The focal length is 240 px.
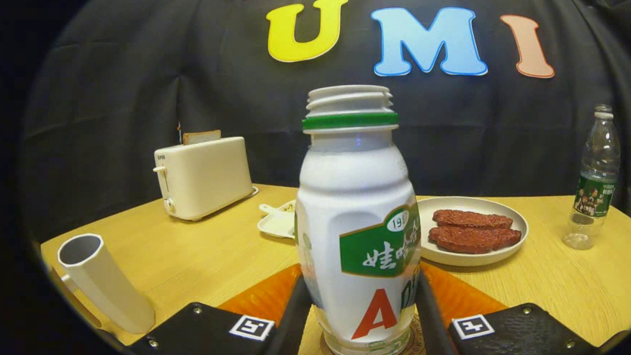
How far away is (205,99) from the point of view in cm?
94.6

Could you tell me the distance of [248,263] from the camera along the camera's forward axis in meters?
0.30

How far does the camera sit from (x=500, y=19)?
41.1 cm

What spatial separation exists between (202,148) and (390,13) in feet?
2.39

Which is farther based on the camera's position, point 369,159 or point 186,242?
point 186,242

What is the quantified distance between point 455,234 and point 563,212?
269mm

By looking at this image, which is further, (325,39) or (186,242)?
(325,39)

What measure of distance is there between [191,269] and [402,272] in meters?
0.32

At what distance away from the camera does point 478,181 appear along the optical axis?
0.58 meters

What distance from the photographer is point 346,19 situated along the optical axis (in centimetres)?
64.1

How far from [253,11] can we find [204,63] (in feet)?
1.18

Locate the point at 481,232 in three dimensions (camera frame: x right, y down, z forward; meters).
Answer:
(0.219, 0.089, 0.253)

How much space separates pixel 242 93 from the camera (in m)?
0.86

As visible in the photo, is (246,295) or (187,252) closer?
(246,295)

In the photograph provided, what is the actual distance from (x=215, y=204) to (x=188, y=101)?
2.594 ft

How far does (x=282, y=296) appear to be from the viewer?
0.10m

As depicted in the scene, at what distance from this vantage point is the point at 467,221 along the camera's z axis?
29.1cm

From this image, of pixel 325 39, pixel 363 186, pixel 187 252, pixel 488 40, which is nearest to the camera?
pixel 363 186

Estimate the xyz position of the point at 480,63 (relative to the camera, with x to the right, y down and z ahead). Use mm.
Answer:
(466, -394, 492)

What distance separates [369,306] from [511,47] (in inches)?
33.42

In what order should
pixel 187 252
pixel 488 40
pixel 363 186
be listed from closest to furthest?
1. pixel 363 186
2. pixel 187 252
3. pixel 488 40

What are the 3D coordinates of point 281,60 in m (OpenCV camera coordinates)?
(-0.149, -0.490, 0.772)

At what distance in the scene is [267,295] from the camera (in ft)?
0.33
